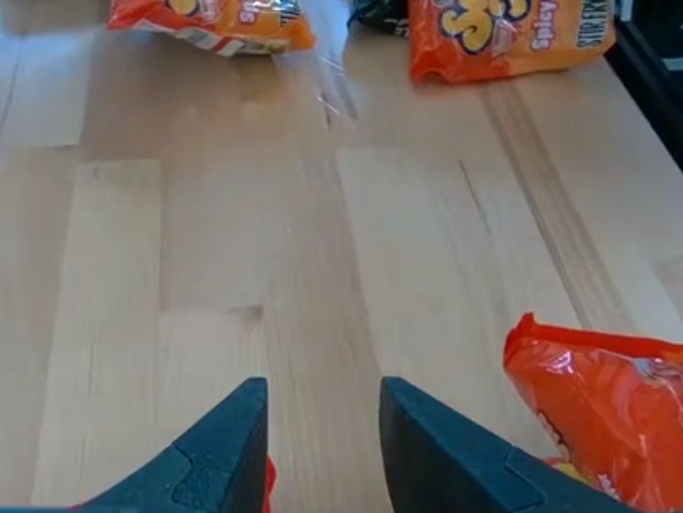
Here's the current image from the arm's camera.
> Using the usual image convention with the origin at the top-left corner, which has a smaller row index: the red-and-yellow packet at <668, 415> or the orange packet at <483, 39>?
the orange packet
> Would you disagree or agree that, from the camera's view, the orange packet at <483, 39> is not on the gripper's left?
agree
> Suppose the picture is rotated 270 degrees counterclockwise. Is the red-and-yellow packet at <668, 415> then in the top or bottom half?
bottom
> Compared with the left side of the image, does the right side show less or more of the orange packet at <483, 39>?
more
